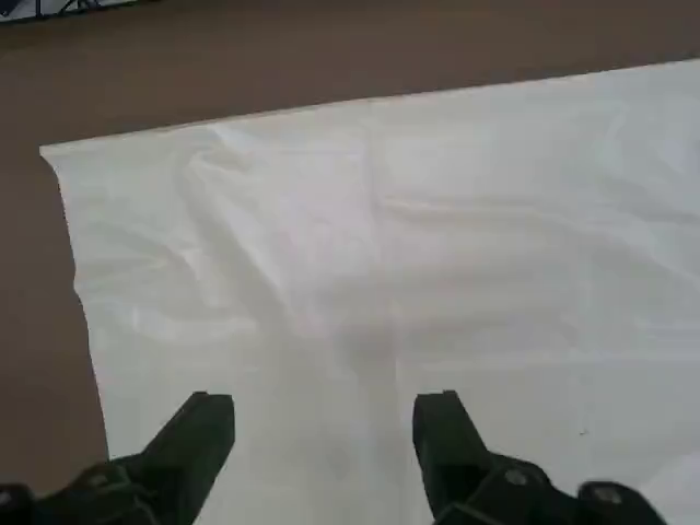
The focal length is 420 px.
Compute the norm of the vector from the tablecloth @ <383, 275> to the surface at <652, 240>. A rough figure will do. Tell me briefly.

approx 14 inches

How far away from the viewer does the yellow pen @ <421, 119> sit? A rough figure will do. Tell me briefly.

I can't find the yellow pen in this picture.

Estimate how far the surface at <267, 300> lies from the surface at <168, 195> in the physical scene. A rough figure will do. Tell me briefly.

Best guess: 8 inches.

